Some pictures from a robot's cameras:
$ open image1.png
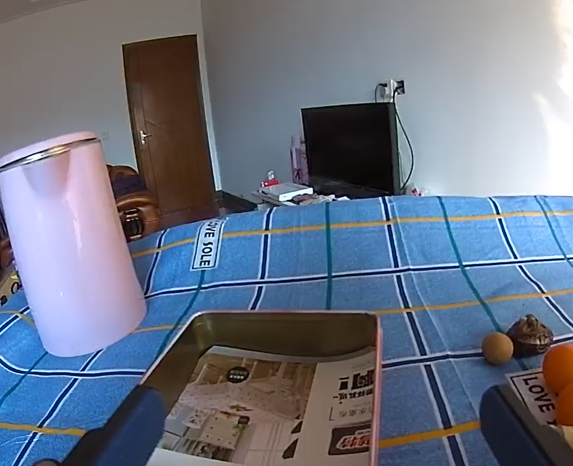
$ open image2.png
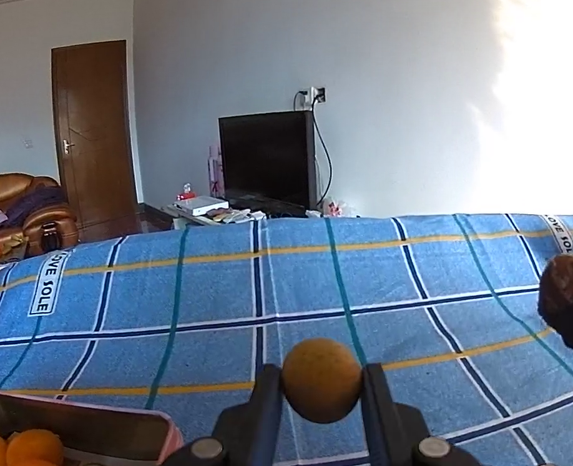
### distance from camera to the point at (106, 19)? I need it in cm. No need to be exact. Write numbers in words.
three hundred fifty-one centimetres

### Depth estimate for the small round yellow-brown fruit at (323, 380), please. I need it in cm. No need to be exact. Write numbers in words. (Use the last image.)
ten centimetres

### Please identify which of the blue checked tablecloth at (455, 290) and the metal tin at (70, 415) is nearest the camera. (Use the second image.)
the metal tin

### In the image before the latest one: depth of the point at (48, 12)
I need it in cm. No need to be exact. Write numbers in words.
three hundred nine centimetres

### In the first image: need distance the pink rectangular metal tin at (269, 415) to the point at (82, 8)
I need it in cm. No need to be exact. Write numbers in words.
four hundred sixty-five centimetres

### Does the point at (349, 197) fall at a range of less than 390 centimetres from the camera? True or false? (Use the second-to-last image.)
true

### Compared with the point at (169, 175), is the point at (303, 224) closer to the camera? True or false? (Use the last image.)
true

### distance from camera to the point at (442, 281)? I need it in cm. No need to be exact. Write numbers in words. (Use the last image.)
thirty-six centimetres

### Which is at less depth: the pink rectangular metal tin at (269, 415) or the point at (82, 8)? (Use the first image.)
the pink rectangular metal tin at (269, 415)

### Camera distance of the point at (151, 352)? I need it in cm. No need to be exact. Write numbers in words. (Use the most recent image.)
thirty centimetres

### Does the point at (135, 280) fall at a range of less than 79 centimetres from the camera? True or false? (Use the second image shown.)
true

